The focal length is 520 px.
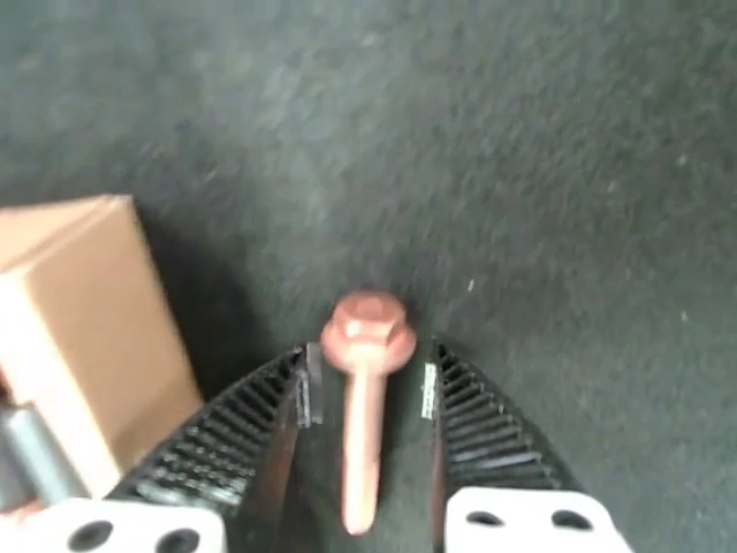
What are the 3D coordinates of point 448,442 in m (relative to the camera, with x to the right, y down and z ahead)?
(0.016, 0.030, 0.090)

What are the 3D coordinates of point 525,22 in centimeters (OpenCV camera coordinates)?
(3.1, -4.5, 9.5)

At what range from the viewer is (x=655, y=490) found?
0.15 meters

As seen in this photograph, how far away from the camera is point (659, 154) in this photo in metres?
0.11

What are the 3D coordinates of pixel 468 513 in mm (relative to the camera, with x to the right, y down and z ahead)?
(15, 33, 72)

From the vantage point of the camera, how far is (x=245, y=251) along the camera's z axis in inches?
4.58

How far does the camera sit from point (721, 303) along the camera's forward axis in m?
0.12

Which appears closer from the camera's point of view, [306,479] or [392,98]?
[392,98]

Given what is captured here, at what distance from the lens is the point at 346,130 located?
10.2cm

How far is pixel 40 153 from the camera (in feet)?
0.35

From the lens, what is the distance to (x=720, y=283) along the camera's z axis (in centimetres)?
11.7

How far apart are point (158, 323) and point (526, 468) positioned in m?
0.08

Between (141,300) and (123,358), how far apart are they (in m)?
0.01

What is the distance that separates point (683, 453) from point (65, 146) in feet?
0.55

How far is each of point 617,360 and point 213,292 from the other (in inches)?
3.87

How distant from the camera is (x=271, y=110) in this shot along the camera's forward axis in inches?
4.00

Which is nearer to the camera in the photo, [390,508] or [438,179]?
[438,179]

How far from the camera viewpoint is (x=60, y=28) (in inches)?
3.79

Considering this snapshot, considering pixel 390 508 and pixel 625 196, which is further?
pixel 390 508

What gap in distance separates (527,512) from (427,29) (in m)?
0.08
